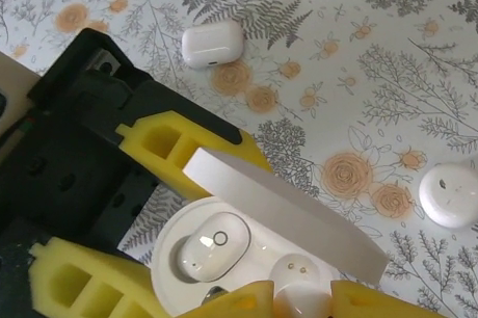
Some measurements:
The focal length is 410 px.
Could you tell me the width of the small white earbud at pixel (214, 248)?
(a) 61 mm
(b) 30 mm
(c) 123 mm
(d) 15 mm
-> (d)
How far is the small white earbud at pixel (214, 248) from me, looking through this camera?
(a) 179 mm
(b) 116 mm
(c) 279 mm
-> (b)
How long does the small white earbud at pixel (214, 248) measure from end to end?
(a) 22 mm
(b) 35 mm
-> (a)
